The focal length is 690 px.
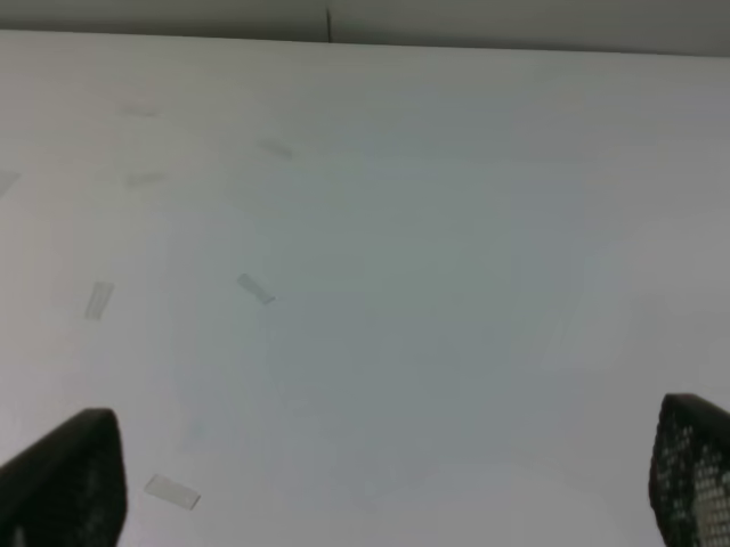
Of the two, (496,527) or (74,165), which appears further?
(74,165)

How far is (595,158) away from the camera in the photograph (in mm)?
570

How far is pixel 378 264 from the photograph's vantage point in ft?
1.627

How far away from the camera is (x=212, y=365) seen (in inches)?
17.41

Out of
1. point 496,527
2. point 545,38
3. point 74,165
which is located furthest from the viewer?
point 545,38

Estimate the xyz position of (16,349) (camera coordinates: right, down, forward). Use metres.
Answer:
(-0.224, 0.048, 0.447)

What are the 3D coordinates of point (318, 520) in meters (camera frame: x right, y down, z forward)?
(-0.027, 0.134, 0.381)

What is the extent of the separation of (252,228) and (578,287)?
23.8 centimetres

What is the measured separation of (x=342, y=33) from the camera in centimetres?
68.3

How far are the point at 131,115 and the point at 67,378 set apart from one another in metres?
0.257

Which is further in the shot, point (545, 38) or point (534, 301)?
point (545, 38)

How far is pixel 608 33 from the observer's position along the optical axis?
0.660 meters

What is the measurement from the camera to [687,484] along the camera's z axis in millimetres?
100

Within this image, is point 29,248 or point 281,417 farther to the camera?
point 29,248

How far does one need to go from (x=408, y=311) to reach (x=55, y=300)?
0.782 feet

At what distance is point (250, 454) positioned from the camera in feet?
1.329

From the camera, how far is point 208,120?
1.949 ft

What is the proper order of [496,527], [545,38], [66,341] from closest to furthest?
[496,527] < [66,341] < [545,38]

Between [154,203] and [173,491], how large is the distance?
23.1 centimetres

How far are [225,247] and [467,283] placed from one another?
0.576ft

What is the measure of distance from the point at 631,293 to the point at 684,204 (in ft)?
0.349

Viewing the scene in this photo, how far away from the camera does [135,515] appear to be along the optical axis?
382 millimetres

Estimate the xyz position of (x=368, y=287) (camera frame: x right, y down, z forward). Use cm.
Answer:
(0.1, 0.9, 48.2)
